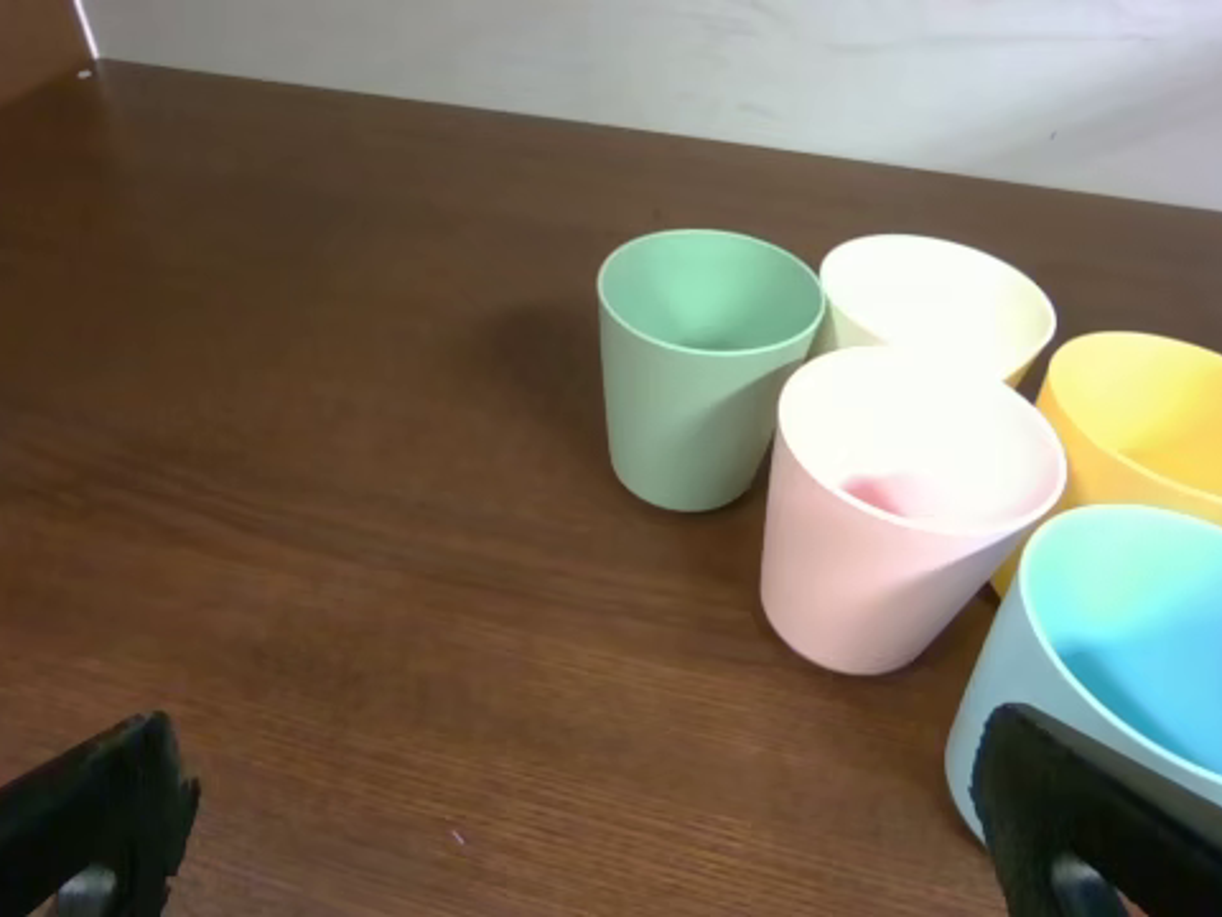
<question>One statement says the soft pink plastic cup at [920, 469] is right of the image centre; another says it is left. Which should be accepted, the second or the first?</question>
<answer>the first</answer>
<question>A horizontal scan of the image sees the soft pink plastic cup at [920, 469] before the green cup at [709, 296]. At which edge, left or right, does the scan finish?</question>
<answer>left</answer>
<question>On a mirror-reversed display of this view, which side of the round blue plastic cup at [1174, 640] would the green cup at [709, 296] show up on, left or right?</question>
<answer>right</answer>
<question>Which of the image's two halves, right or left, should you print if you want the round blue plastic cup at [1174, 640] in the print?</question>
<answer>right</answer>
